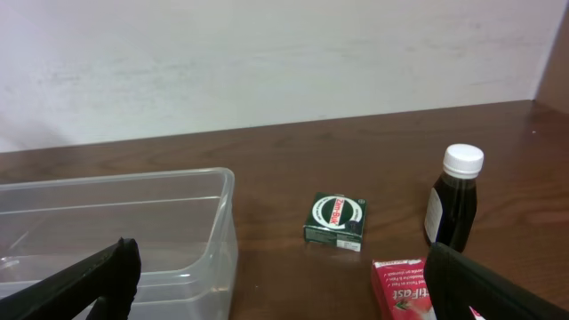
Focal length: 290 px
What is the depth value of the spot at 397,252? Answer in cm.
Answer:
30.0 cm
Please report the distance between the lens and the spot at 529,300. Answer in cm.
Answer:
6.1 cm
I'm trying to tell which is farther from the camera, the spot at 12,78 or the spot at 130,222.
Answer:
the spot at 12,78
Distance of the spot at 130,222 relative to the spot at 397,252? Answer in cm.
Answer:
29.3 cm
From this vantage point, how far off is the spot at 382,131? Answer in cm.
Answer:
54.0 cm
Say how far the spot at 382,131 is from the spot at 12,78. Answer in cm.
Answer:
70.5 cm
